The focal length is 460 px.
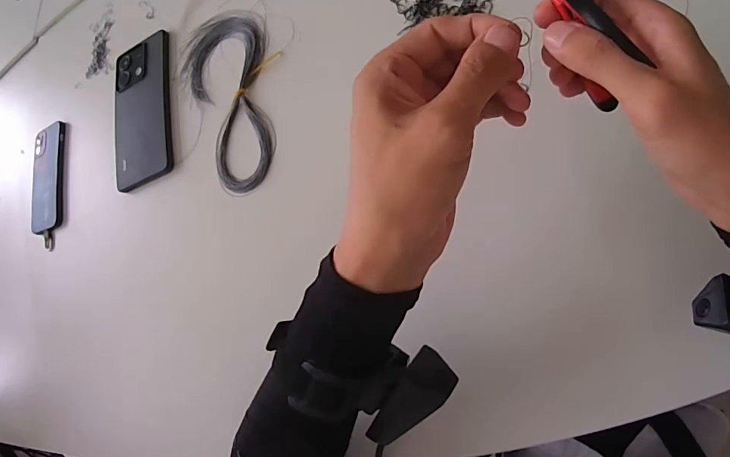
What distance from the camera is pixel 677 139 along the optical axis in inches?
6.01

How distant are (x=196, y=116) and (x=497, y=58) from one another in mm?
307

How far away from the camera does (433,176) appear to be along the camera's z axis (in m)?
0.192

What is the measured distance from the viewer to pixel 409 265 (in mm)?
214

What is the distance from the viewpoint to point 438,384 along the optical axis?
0.247 meters

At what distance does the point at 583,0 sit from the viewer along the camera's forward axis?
17.3cm

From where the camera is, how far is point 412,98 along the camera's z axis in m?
0.208

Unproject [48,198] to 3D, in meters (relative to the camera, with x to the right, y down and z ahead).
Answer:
(-0.385, -0.036, 0.462)

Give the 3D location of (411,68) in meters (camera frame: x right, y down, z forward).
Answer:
(0.021, -0.078, 0.215)

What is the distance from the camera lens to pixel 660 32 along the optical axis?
0.532 ft

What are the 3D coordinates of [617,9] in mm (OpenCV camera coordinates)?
(118, -106, 180)

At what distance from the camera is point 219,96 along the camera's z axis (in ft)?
1.307

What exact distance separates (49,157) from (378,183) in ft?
1.597

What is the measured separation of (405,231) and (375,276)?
2.5 centimetres

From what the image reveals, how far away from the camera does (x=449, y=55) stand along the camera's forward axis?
8.77 inches
